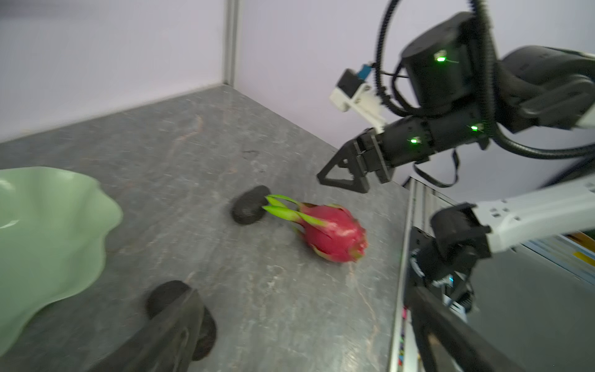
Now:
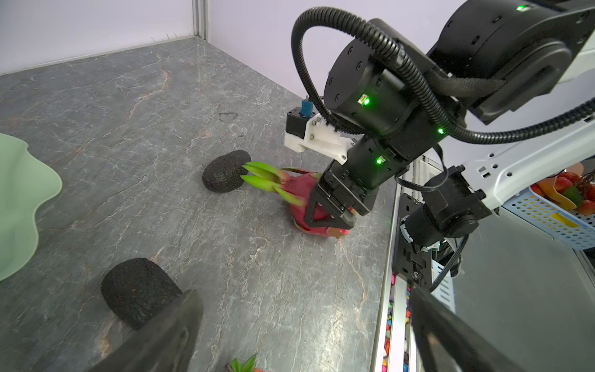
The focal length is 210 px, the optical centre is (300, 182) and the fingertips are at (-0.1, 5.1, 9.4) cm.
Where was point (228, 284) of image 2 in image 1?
[248, 309]
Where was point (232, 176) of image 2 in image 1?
[254, 209]
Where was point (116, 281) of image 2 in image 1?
[158, 301]
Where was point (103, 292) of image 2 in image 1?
[148, 309]
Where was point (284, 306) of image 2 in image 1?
[299, 333]
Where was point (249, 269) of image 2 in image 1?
[267, 296]
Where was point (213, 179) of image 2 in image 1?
[237, 211]
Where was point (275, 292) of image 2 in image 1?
[290, 319]
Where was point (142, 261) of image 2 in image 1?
[179, 283]
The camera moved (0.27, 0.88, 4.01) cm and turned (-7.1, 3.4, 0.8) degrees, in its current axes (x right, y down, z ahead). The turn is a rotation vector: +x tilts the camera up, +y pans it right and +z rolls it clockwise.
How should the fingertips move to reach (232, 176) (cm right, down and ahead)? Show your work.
Match in image 1: (254, 209)
Lens distortion: small
Without the rotation = (254, 209) rotated by (7.1, -3.4, -0.8) degrees = (241, 184)
Parallax in x = 241 - 232 = 9 px, too small to triangulate
Estimated depth ≈ 31.9 cm
Right of the camera = (x - centre x) * depth / focal length = (232 - 300) * 31.9 / 210 = -10.3 cm
Down from the camera = (y - centre y) * depth / focal length = (176 - 182) * 31.9 / 210 = -0.9 cm
From the fingertips = (right, down, depth) - fingertips = (-10.3, -0.9, 31.9) - (-0.1, 5.1, 9.4) = (-10.2, -6.0, 22.5) cm
Is that point where the fingertips would close? no
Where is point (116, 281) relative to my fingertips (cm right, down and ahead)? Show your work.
Match in image 1: (158, 301)
Lens distortion: small
Without the rotation = (158, 301) rotated by (7.1, -3.4, -0.8) degrees = (150, 275)
Parallax in x = 150 - 116 = 34 px
Pixels from centre = 150 - 300 = -150 px
Depth = (focal length * move right - pixels from centre * move ahead) / parallax = (210 * 0.27 - (-150) * 4.01) / 34 = (56.7 - (-601.5)) / 34 = 658.2 / 34 = 19.4 cm
Right of the camera ≈ -17.1 cm
Down from the camera ≈ 8.6 cm
From the fingertips = (right, down, depth) - fingertips = (-17.1, 8.6, 19.4) - (-0.1, 5.1, 9.4) = (-17.0, 3.5, 10.0) cm
Is that point where the fingertips would close? no
